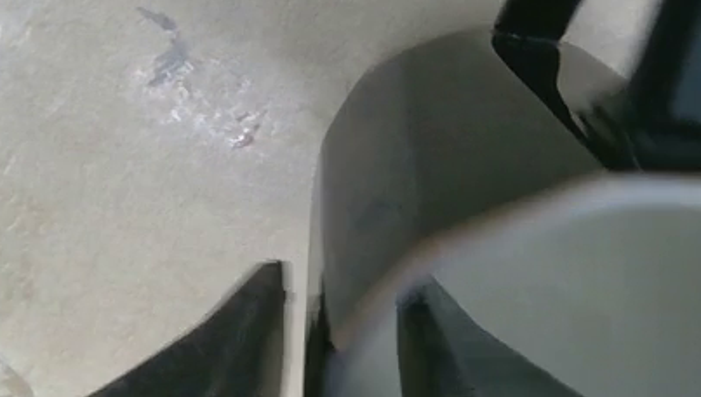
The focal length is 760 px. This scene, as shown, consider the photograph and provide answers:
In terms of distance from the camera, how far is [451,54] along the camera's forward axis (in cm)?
18.3

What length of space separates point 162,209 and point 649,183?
151mm

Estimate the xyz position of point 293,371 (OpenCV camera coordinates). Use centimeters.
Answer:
(-1.9, 5.6, 24.5)

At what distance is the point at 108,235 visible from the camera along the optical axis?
0.716 ft

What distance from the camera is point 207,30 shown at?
0.190 m

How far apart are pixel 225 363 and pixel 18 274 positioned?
0.156 m

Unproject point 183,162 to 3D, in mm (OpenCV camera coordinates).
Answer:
(-46, -10, 208)

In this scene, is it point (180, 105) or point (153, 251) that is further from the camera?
point (153, 251)

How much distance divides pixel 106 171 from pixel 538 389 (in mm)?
155

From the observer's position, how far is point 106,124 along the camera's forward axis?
0.661 ft

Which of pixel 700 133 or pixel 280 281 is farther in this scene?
pixel 280 281

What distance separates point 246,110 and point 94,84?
0.040m

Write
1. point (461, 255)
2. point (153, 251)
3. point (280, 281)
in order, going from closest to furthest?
point (461, 255) → point (280, 281) → point (153, 251)

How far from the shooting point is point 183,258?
223 mm

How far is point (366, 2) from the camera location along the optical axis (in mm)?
189

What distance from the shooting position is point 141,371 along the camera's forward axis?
92 mm

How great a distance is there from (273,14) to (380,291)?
0.343 feet

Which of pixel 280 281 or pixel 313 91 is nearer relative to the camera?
pixel 280 281

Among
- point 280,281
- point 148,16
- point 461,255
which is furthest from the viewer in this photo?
point 148,16

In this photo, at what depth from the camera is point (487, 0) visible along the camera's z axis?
0.189m

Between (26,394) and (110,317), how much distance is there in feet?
0.145

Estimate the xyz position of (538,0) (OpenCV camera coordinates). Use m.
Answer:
(0.044, -0.047, 0.178)

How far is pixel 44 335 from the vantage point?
0.235 meters
